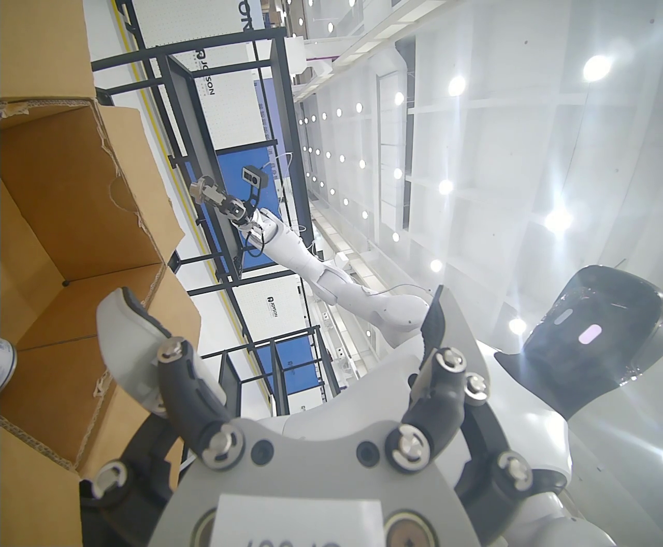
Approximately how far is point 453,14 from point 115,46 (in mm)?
4999

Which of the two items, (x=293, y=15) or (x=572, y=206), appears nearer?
(x=572, y=206)

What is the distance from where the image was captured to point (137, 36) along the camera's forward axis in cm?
195.9

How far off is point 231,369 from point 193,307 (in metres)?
1.445

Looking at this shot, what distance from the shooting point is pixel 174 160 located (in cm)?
253.2

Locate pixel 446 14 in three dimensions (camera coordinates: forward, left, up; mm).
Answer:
(3750, -2172, 4411)

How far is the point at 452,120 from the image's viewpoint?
14.197 ft

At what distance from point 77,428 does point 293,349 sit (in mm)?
3548

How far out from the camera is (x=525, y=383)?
1.269ft

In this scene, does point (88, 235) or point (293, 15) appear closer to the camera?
point (88, 235)

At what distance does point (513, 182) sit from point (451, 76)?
2167 mm

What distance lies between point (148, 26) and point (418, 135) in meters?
4.754

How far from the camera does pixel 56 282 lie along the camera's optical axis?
34.8 cm

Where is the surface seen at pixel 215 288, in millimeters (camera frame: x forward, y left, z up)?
(1046, 431, -45)

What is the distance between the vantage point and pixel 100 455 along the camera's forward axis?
177 millimetres

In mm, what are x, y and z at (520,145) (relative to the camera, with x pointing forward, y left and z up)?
(3620, -3148, 2051)

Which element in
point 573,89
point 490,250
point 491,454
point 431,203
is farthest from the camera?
point 431,203

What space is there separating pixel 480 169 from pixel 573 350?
5.025m

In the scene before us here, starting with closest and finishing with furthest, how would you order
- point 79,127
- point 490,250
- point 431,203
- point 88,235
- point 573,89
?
1. point 79,127
2. point 88,235
3. point 573,89
4. point 490,250
5. point 431,203

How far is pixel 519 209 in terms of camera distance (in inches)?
152.28

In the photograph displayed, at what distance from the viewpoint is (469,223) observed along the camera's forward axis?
4.654 m

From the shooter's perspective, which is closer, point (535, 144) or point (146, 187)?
point (146, 187)

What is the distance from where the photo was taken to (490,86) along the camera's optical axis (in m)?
3.694
